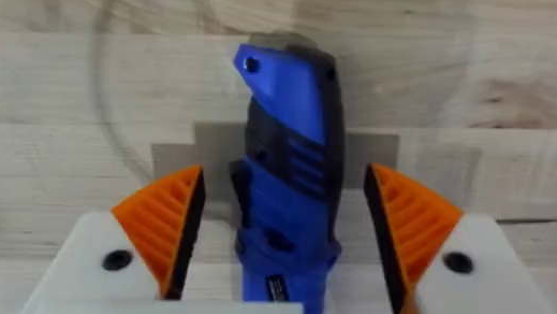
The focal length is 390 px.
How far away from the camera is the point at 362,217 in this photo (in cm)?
22.9

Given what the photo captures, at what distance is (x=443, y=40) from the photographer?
18.8cm

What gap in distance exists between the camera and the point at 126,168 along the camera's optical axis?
0.705 ft

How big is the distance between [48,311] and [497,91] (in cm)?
21.6

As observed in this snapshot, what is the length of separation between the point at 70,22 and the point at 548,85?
23.5 centimetres

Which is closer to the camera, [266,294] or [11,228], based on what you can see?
[266,294]

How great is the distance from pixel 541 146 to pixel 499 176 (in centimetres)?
2.6

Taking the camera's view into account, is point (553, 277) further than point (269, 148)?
Yes

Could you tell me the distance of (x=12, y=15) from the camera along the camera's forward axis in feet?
0.597

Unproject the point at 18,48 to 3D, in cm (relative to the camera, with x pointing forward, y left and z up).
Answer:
(18.8, 12.5, 5.2)

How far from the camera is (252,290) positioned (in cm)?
20.2

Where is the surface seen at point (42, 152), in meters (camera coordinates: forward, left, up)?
(0.211, 0.127, 0.003)

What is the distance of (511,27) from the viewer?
0.186 metres

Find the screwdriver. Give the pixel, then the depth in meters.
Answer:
(287, 167), 0.174 meters

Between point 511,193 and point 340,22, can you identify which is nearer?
point 340,22

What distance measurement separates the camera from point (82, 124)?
20.4cm

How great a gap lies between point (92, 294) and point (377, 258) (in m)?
0.166

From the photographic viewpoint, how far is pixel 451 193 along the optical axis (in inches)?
8.76
